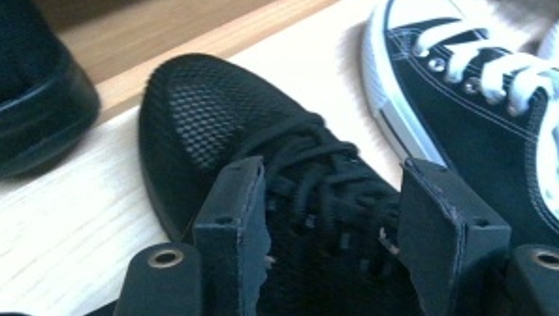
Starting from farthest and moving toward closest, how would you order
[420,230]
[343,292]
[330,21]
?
[330,21]
[343,292]
[420,230]

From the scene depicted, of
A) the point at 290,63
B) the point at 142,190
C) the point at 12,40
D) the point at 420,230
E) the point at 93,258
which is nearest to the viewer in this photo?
the point at 420,230

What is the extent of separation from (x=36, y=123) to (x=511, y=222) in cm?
23.9

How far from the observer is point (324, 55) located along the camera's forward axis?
0.309 m

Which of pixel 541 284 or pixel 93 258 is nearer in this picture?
pixel 541 284

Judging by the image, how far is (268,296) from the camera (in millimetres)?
153

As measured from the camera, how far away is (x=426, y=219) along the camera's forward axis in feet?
0.289

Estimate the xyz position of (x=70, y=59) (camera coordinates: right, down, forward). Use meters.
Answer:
(-0.107, -0.051, 0.216)

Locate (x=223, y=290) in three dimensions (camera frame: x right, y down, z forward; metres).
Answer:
(-0.011, 0.026, 0.078)

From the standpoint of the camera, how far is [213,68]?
21.7 centimetres

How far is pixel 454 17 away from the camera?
275 mm

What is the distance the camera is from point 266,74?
11.48 inches

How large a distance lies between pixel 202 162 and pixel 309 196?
60mm

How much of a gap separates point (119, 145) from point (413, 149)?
0.582ft

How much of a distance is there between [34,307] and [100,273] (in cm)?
3.1

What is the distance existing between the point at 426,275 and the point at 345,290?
5.1cm

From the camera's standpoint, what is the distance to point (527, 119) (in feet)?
0.673

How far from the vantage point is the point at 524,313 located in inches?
2.40

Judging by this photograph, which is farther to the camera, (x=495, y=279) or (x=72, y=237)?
(x=72, y=237)

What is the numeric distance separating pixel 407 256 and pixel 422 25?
0.702 feet

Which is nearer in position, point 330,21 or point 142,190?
point 142,190

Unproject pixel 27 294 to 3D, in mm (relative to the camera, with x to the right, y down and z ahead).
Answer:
(-120, 65, 195)

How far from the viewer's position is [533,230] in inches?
7.72
